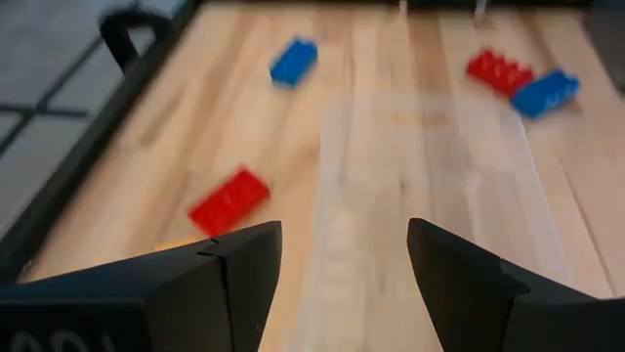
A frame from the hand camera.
in this photo, which way does the tray at (429, 196) have to slide to end up at the red block at (229, 199): right or left?
=> left
Will moving the gripper forward by 280 millimetres undershoot the red block at (229, 199) at the fingertips?
=> nope
